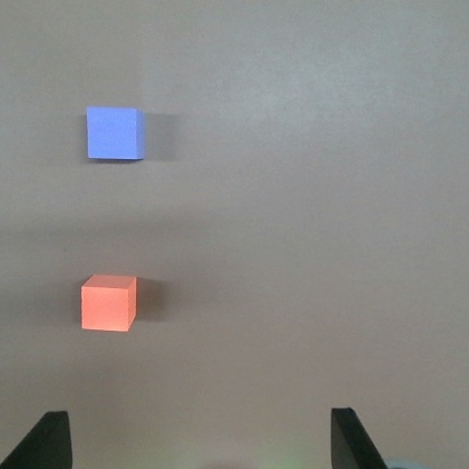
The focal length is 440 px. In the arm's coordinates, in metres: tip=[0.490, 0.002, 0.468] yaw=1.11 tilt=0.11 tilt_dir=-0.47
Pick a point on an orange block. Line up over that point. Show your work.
Orange block: at (106, 294)
Going straight down, the gripper lands at: (219, 221)
Gap right in the image: about -0.149 m
Gap up in the image: about -0.085 m
Image right, in the arm's axes = (cos(yaw), sin(yaw)) = (cos(1.11), sin(1.11)) = (0.445, 0.896)
Image up, in the arm's axes = (-sin(yaw), cos(yaw)) = (-0.896, 0.445)
Move = gap right * image right + gap up * image up = -0.149 * (0.445, 0.896) + (-0.085) * (-0.896, 0.445) = (0.010, -0.171) m
Target = tip + move = (0.490, 0.002) + (0.010, -0.171) = (0.500, -0.169) m
Distance to move = sqrt(0.010^2 + (-0.171)^2) = 0.171 m
Lined up before the move (within 0.02 m)? 0.171 >= 0.02, so no
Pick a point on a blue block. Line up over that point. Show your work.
Blue block: at (114, 127)
Going straight down, the gripper lands at: (219, 221)
Gap right in the image: about -0.122 m
Gap up in the image: about 0.127 m
Image right, in the arm's axes = (cos(yaw), sin(yaw)) = (cos(1.11), sin(1.11)) = (0.445, 0.896)
Image up, in the arm's axes = (-sin(yaw), cos(yaw)) = (-0.896, 0.445)
Move = gap right * image right + gap up * image up = -0.122 * (0.445, 0.896) + 0.127 * (-0.896, 0.445) = (-0.168, -0.053) m
Target = tip + move = (0.490, 0.002) + (-0.168, -0.053) = (0.322, -0.051) m
Distance to move = sqrt((-0.168)^2 + (-0.053)^2) = 0.176 m
Lined up before the move (within 0.02 m)? 0.176 >= 0.02, so no
